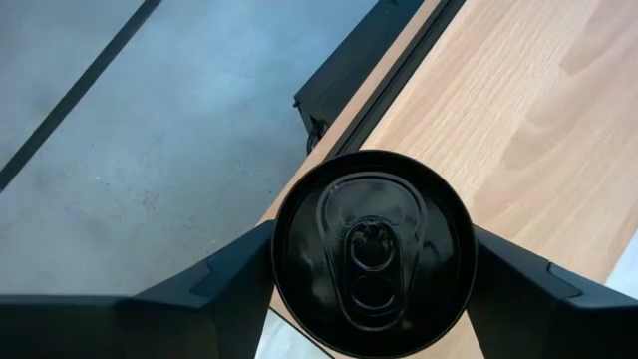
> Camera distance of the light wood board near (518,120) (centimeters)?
roughly 25.0 cm
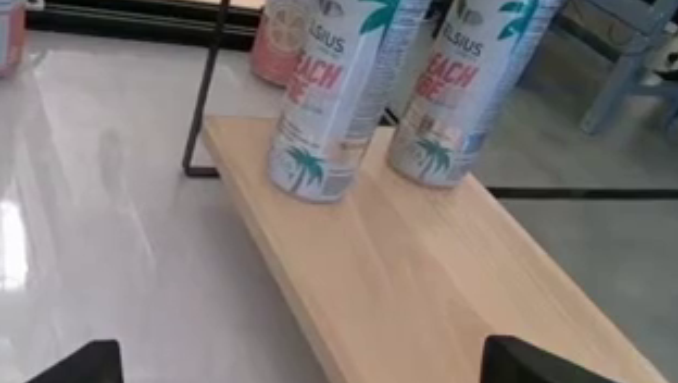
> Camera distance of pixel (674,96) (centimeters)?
roughly 379.3 cm
